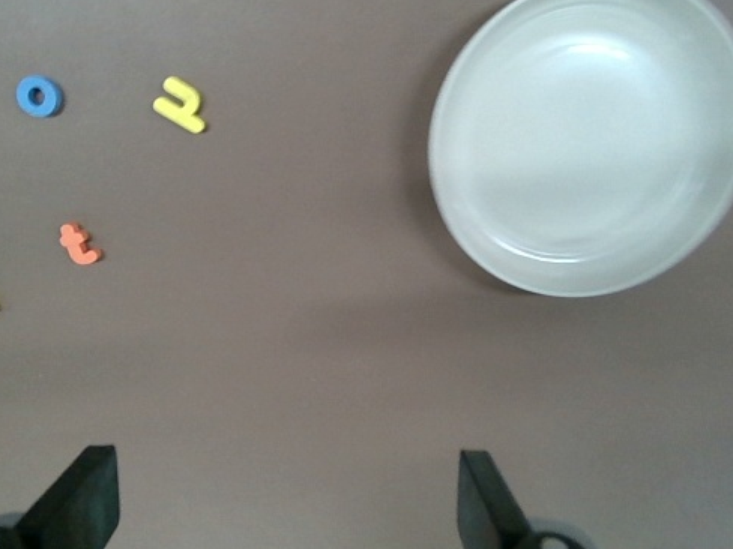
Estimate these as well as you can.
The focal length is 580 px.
How far away from the viewer does the surface at column 561, row 347 sit?
=> Approximately 43.4 cm.
Is it the surface at column 295, row 447 or the beige plate near column 594, row 132 that's farther from the camera?
=> The surface at column 295, row 447 is the more distant one.
Say how far the surface at column 295, row 447 is from the beige plate near column 594, row 132.
=> About 31.0 cm.
Range to the surface at column 539, row 351?
=> Close to 43.4 cm.
